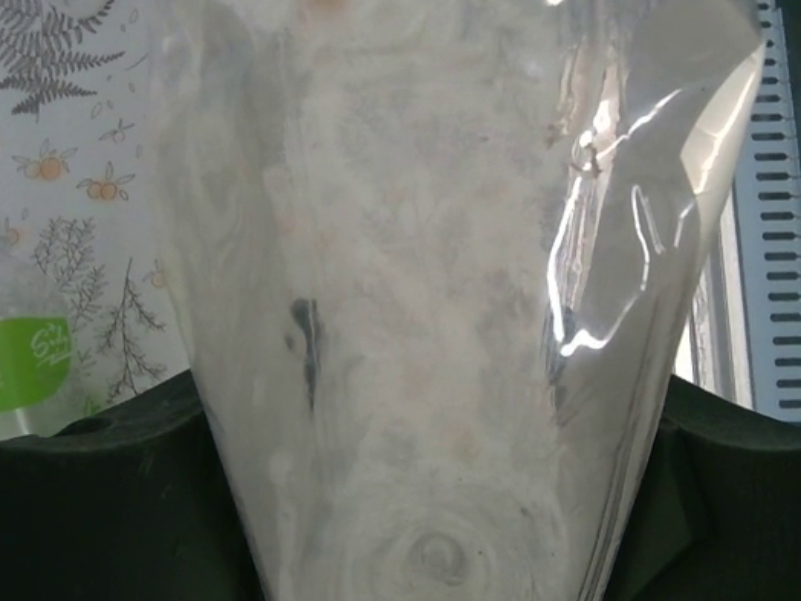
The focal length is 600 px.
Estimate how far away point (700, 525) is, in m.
0.062
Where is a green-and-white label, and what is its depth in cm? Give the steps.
Position in the image: (6, 364)
Endpoints: (8, 320), (8, 410)
Apparent size = 410 − 320 = 90 px
Physical size ≈ 4.0 cm
Distance from the camera = focal length × physical size / apparent size = 600 × 4.0 / 90 = 26.7 cm
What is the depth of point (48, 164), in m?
0.334
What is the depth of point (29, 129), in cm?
33.7
